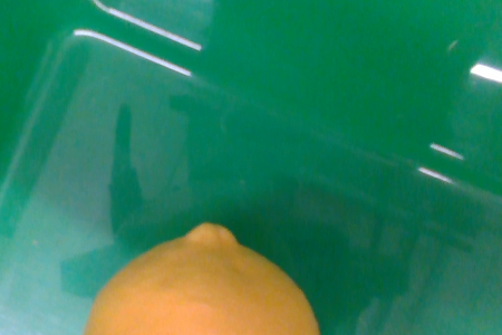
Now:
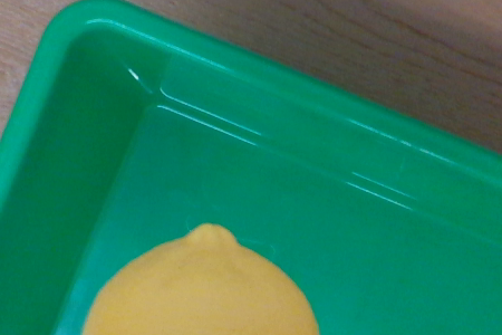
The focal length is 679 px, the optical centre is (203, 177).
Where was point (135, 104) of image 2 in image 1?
[21, 21]
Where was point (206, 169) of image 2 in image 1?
[192, 176]
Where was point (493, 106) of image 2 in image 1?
out of view
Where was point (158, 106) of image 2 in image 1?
[84, 33]
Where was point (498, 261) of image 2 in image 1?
out of view
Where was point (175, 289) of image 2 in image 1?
moved
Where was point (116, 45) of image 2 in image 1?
out of view
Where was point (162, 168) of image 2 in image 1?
[92, 173]
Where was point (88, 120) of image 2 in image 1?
out of view
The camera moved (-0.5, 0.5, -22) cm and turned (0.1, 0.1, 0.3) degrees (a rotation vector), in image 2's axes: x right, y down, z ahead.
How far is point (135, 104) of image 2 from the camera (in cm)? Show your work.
Match in image 1: (21, 21)
Lens distortion: small
Without the rotation = (21, 21) rotated by (-0.1, -0.1, -0.3) degrees = (19, 23)
Shift in x = 19 - 135 = -116 px
Pixels from centre = 19 - 203 = -184 px
Depth = (focal length · move right - pixels from centre · move ahead) / shift = (679 · (-0.5) - (-184) · (-22)) / (-116) = (-339.5 - 4048) / (-116) = -4387.5 / (-116) = 37.8 cm
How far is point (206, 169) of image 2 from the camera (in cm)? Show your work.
Match in image 1: (192, 176)
Lens distortion: small
Without the rotation = (192, 176) rotated by (-0.1, -0.1, -0.3) degrees = (191, 177)
Shift in x = 191 - 206 = -15 px
Pixels from centre = 191 - 203 = -12 px
Depth = (focal length · move right - pixels from centre · move ahead) / shift = (679 · (-0.5) - (-12) · (-22)) / (-15) = (-339.5 - 264) / (-15) = -603.5 / (-15) = 40.2 cm
